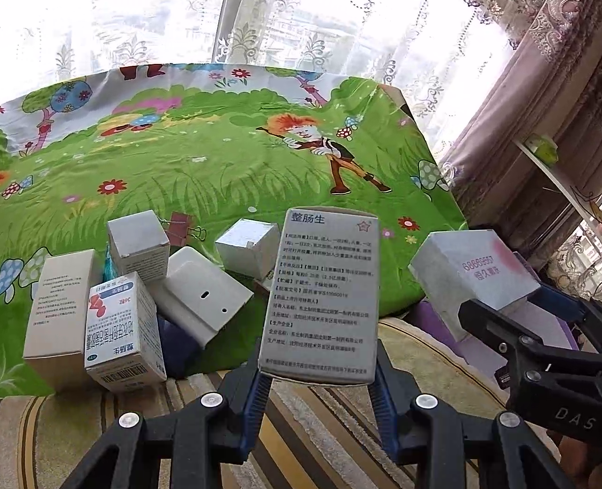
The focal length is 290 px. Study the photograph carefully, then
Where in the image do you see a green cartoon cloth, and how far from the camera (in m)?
(210,166), 0.367 m

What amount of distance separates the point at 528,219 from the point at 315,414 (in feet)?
6.036

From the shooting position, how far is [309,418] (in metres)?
0.137

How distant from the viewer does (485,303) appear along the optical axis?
134 millimetres

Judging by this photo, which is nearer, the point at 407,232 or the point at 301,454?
the point at 301,454

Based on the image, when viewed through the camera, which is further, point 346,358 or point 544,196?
point 544,196

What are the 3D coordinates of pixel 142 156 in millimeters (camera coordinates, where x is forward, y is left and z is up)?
(357, 229, 131)

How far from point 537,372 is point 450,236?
10.9cm

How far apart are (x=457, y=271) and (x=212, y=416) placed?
0.480ft

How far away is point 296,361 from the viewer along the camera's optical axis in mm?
86

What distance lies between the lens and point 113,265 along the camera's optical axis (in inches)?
7.78

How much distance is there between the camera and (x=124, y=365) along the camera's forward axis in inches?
4.96

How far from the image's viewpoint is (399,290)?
11.81 inches

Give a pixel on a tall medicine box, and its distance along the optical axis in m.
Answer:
(325,288), 0.099 m

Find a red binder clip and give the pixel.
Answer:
(184, 227)

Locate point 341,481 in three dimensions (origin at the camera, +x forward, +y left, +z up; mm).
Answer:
(101, -17, -111)

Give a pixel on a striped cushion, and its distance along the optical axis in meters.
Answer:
(313, 461), 0.112 meters

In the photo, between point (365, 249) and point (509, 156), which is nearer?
point (365, 249)

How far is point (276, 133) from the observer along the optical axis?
478 mm

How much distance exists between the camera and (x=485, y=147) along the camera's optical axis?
0.894 meters

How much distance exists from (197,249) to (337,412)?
202 millimetres
